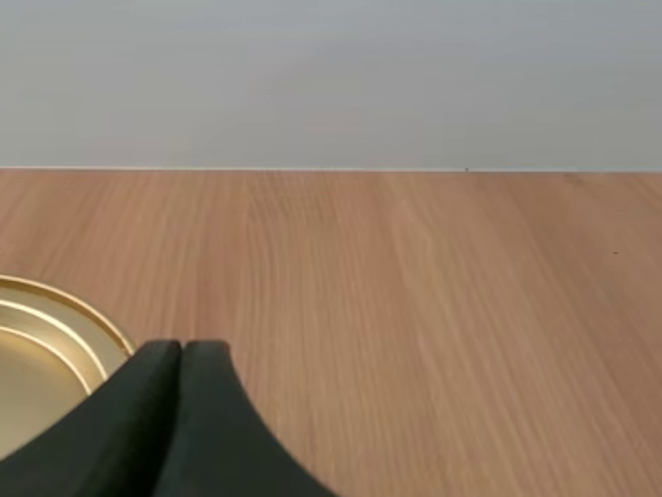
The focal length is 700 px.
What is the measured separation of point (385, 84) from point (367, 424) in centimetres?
24.8

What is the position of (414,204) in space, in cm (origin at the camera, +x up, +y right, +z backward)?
(3.0, 5.4, -46.7)

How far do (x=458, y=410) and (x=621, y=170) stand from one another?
28.0 cm

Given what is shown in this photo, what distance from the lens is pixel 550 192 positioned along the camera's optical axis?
0.489 metres

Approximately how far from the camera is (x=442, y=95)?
0.474 meters

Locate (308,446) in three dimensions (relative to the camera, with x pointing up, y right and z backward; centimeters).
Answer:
(-8.0, -1.0, -29.2)

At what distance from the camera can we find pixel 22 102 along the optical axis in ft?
1.499

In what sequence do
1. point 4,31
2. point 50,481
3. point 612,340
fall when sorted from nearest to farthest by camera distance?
point 50,481 → point 612,340 → point 4,31

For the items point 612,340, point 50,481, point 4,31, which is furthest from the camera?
point 4,31

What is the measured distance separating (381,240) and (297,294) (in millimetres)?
75

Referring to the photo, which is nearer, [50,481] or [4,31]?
[50,481]

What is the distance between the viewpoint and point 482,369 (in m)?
0.338

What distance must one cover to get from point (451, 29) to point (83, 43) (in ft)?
0.792

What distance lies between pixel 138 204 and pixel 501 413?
262mm

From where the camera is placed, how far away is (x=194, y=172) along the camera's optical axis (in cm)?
49.2

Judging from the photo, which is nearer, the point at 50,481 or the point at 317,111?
the point at 50,481

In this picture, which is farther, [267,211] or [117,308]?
[267,211]

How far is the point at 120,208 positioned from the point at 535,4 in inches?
11.69

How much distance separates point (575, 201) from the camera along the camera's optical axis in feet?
1.576

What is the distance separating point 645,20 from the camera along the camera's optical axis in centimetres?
45.4

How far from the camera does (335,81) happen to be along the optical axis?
0.464 meters

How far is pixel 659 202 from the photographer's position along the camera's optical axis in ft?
1.581

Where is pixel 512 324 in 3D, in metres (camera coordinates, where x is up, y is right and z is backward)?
(-0.038, 0.091, -0.367)
